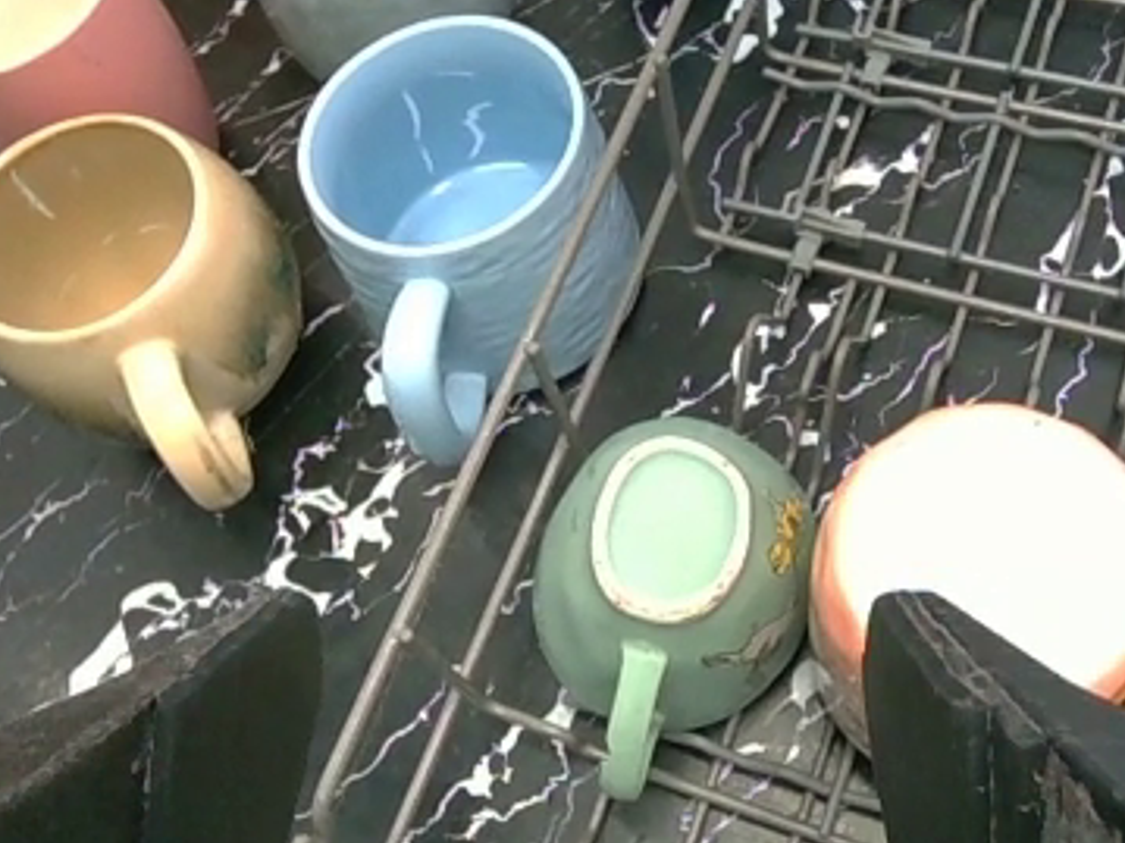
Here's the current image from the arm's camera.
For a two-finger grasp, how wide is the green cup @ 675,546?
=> 87 mm.
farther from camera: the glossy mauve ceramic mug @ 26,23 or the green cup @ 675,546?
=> The glossy mauve ceramic mug.
